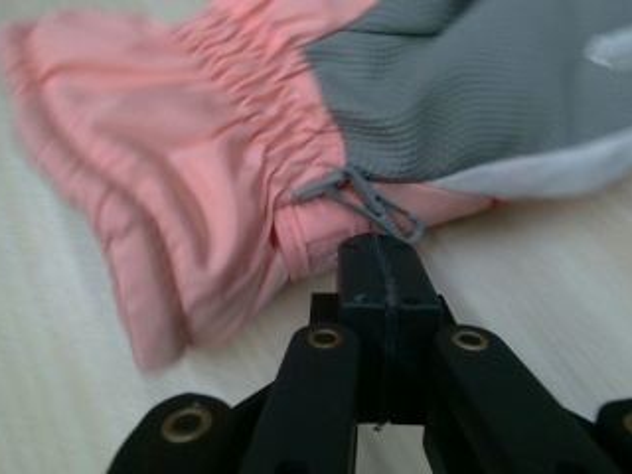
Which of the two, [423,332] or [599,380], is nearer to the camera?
[423,332]

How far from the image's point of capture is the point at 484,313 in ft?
0.39

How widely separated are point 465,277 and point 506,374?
65mm

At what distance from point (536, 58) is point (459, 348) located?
9.0cm

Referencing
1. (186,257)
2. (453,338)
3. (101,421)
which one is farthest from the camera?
(101,421)

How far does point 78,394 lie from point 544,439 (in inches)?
4.79

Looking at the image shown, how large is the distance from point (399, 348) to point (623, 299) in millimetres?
83

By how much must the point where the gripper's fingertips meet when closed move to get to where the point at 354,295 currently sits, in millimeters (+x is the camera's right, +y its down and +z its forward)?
(-5, 4, -33)

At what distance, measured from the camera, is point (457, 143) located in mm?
125

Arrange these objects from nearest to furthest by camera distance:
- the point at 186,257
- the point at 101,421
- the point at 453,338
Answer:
the point at 453,338, the point at 186,257, the point at 101,421

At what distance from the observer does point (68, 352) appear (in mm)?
127

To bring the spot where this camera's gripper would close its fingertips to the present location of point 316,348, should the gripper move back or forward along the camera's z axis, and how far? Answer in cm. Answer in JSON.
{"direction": "back", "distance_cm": 4.3}

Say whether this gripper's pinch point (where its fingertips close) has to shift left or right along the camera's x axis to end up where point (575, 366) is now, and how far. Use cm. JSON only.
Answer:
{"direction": "right", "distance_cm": 5.8}

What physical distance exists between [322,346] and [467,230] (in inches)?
3.01

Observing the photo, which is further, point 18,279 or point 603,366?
point 18,279

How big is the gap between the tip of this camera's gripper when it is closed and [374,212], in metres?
0.01

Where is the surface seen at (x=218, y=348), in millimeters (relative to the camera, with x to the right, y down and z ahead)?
(-23, 26, 102)

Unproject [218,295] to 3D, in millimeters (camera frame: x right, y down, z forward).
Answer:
(-22, 13, 97)

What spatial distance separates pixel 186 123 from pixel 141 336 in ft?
0.18

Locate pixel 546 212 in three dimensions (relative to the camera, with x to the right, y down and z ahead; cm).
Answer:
(7.0, -0.8, 12.8)

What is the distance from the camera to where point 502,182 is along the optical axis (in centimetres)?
11.6

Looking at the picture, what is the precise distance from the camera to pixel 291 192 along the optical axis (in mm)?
108

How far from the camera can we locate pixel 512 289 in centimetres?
12.1

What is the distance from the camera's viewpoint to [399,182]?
0.11 meters

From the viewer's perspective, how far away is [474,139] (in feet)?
0.41

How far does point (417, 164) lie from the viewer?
4.07 inches

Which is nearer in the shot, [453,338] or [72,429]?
[453,338]
